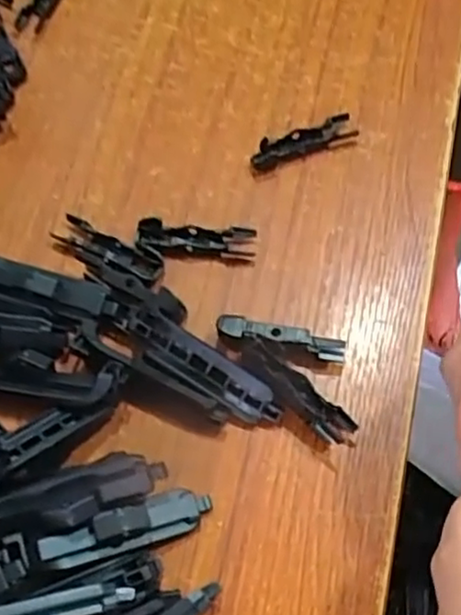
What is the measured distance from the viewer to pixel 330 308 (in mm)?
305

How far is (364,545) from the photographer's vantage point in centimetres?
25.2

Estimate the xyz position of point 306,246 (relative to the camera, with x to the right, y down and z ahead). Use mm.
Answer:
(36, -28, 320)

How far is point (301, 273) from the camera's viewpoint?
315mm

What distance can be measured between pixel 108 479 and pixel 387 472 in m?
0.111

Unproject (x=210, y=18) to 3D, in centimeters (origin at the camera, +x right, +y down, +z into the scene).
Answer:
(-0.9, -15.7, 39.9)

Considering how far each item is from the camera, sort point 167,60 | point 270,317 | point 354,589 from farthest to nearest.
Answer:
point 167,60 > point 270,317 > point 354,589

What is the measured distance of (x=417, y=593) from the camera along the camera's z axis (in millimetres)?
498

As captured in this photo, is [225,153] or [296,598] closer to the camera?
[296,598]

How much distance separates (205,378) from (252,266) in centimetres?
6.4

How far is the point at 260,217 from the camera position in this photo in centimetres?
33.1

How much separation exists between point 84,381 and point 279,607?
0.394 ft

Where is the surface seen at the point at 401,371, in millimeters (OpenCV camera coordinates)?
(74, 28, 285)

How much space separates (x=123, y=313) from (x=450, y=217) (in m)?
0.543

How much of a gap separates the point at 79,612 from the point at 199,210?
0.191 m

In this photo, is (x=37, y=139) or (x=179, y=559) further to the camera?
(x=37, y=139)

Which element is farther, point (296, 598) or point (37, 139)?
point (37, 139)

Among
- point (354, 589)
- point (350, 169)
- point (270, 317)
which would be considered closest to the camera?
point (354, 589)

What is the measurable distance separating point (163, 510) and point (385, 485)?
0.089 meters

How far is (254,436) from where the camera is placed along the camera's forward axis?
0.917 feet

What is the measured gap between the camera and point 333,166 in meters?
0.341

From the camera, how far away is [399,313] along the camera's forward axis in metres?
0.299

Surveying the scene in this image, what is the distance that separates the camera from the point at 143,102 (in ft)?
1.225
